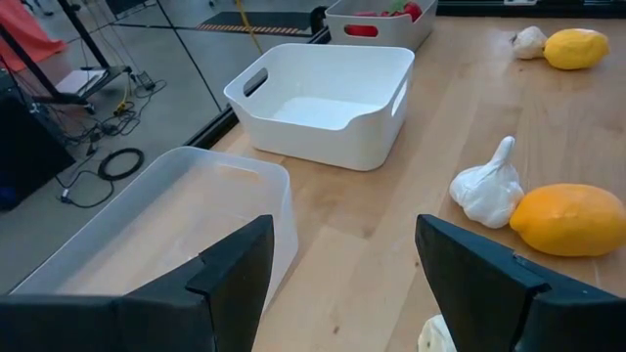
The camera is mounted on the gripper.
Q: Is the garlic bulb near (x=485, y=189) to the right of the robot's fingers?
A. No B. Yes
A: B
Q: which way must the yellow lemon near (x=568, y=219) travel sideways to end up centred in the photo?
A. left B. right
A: A
